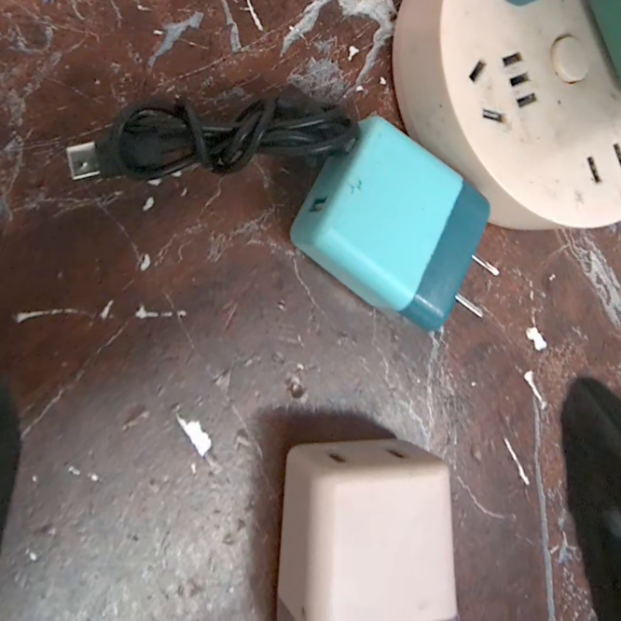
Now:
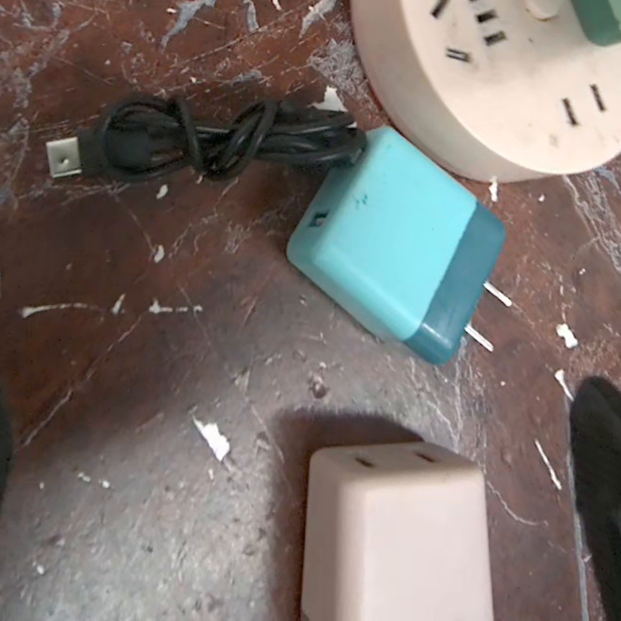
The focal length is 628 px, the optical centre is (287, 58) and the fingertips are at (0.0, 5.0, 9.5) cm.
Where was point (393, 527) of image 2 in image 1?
[362, 518]
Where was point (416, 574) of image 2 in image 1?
[383, 562]
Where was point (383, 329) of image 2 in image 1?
[380, 300]
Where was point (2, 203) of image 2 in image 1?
out of view
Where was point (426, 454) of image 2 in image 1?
[396, 451]
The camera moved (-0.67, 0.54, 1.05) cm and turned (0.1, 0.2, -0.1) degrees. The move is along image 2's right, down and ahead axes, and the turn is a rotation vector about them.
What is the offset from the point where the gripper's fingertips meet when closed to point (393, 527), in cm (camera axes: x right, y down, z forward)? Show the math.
In image 1: (362, 518)
Lens distortion: small
Corrected for the turn = (362, 518) rotated by (-0.1, -0.2, 0.1) degrees = (359, 520)
Shift in x = 359 - 393 = -34 px
Pixels from centre = 359 - 287 = 72 px
Depth = (focal length * move right - pixels from centre * move ahead) / shift = (628 * (-0.67) - 72 * 1.05) / (-34) = (-420.76 - 75.6) / (-34) = -496.36 / (-34) = 14.6 cm
Right of the camera: about 2.5 cm
Down from the camera: about 10.2 cm
Offset = (right, down, depth) - fingertips = (2.5, 10.2, 14.6) - (0.0, 5.0, 9.5) = (2.5, 5.2, 5.1) cm
Between the fingers? no
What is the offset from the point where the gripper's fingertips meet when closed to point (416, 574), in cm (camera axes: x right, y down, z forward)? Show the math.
In image 1: (383, 562)
Lens distortion: small
Corrected for the turn = (383, 562) rotated by (-0.1, -0.2, 0.1) degrees = (380, 564)
Shift in x = 380 - 416 = -36 px
Pixels from centre = 380 - 287 = 93 px
Depth = (focal length * move right - pixels from centre * move ahead) / shift = (628 * (-0.67) - 93 * 1.05) / (-36) = (-420.76 - 97.65) / (-36) = -518.41 / (-36) = 14.4 cm
Right of the camera: about 3.0 cm
Down from the camera: about 11.1 cm
Offset = (right, down, depth) - fingertips = (3.0, 11.1, 14.4) - (0.0, 5.0, 9.5) = (3.0, 6.1, 4.9) cm
Between the fingers? no
